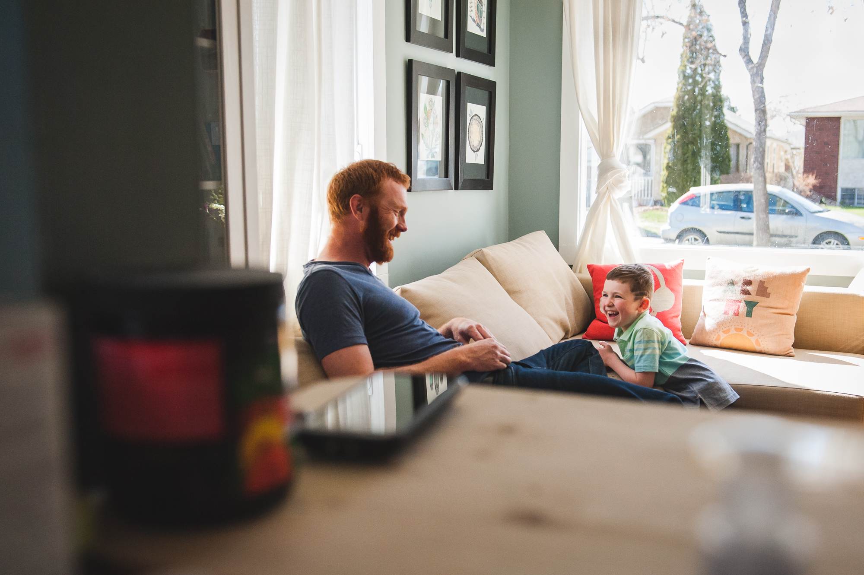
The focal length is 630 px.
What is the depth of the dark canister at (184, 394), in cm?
42.2
